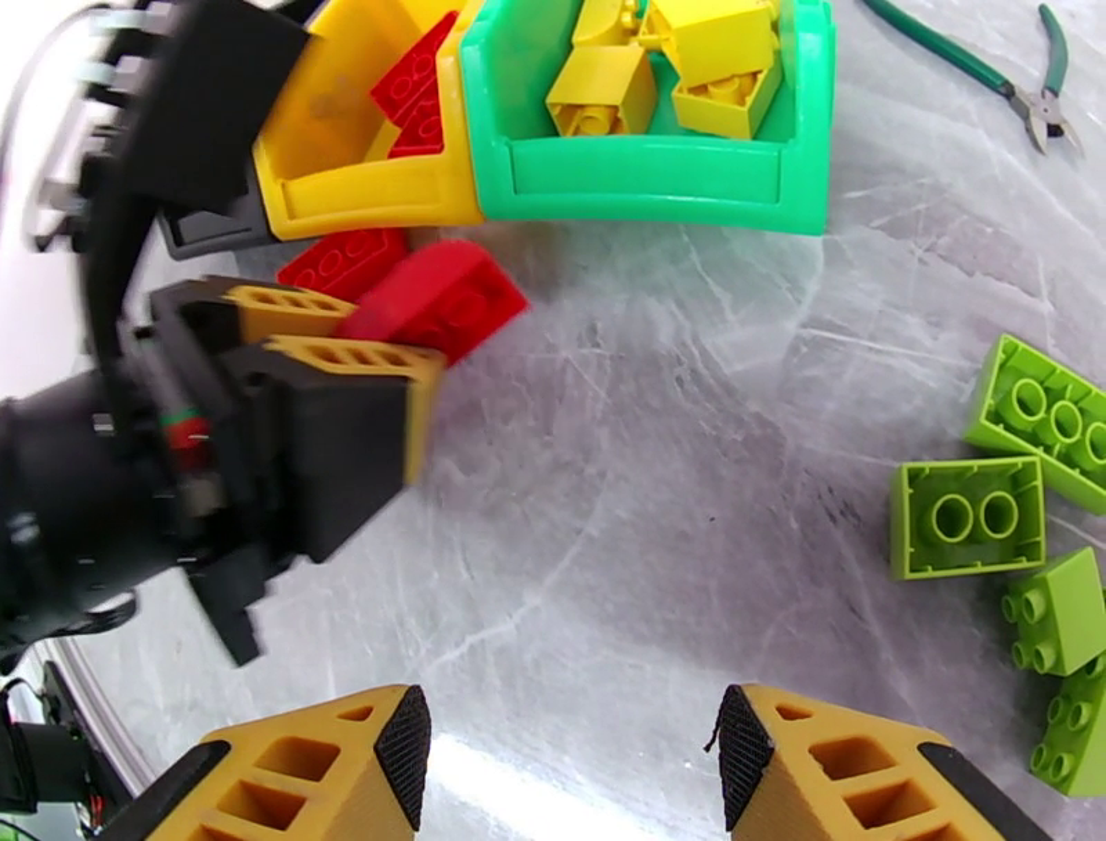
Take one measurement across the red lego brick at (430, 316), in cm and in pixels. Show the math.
True size ≈ 3.5 cm
Edge pixels: (393, 270), (462, 357)
Apparent size = √((462 - 393)² + (357 - 270)²) = 111 px
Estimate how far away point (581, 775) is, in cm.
16.4
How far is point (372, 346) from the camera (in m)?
0.152
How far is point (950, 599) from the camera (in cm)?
14.2
